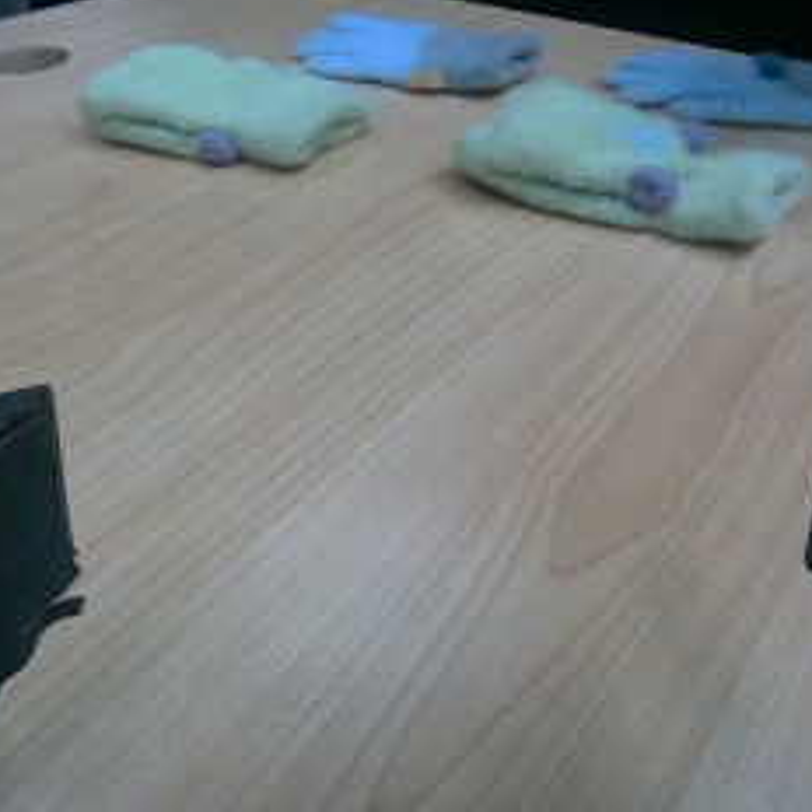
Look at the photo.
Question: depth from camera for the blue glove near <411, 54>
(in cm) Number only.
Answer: 37.1

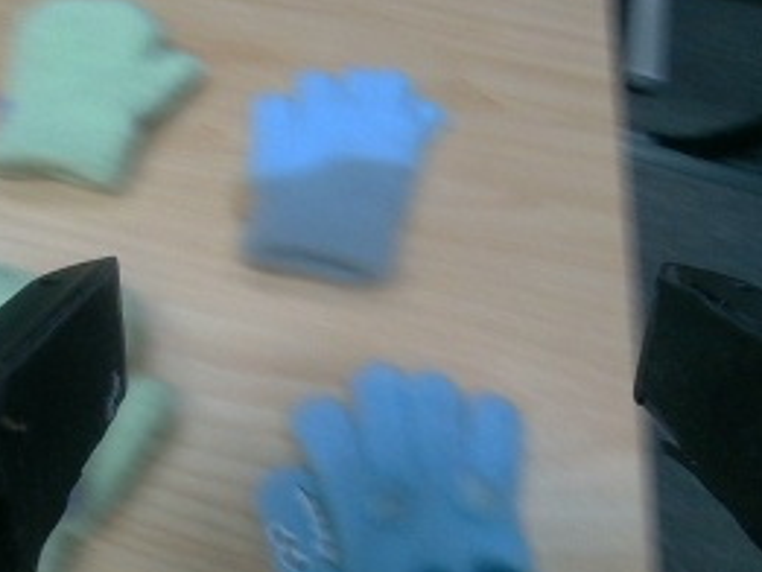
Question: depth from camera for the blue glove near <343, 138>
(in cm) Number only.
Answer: 27.3

